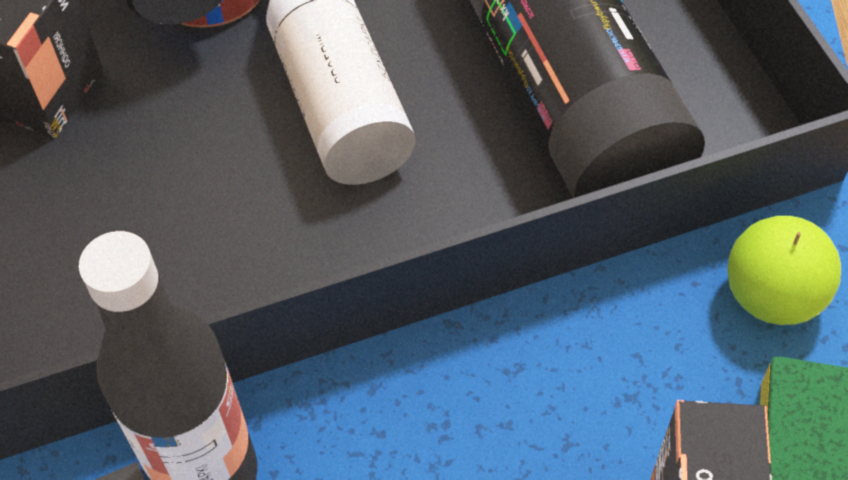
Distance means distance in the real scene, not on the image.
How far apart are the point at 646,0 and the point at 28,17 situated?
0.429 m

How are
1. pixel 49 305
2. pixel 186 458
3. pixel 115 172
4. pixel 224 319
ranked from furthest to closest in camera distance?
1. pixel 115 172
2. pixel 49 305
3. pixel 224 319
4. pixel 186 458

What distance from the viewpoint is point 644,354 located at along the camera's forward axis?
0.765 meters

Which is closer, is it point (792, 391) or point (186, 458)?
point (186, 458)

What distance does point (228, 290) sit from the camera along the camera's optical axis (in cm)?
79.2

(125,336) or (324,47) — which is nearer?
(125,336)

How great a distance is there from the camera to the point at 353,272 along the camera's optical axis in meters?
0.713

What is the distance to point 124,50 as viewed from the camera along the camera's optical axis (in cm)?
90.1

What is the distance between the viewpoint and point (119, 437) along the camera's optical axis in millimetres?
743

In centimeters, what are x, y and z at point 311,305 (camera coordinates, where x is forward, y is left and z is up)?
(72.0, 6.4, -3.7)

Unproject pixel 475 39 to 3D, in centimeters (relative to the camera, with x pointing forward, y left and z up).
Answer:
(89.9, -3.7, 14.3)

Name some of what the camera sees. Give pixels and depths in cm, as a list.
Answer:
- bottle [163,370]: 58.2 cm

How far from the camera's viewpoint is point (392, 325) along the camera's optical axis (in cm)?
77.3

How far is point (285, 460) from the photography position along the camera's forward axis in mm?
733

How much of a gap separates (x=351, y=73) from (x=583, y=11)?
15.1 centimetres

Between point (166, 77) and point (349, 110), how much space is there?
0.169 metres

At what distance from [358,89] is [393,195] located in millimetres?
76

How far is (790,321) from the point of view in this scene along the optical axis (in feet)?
2.447
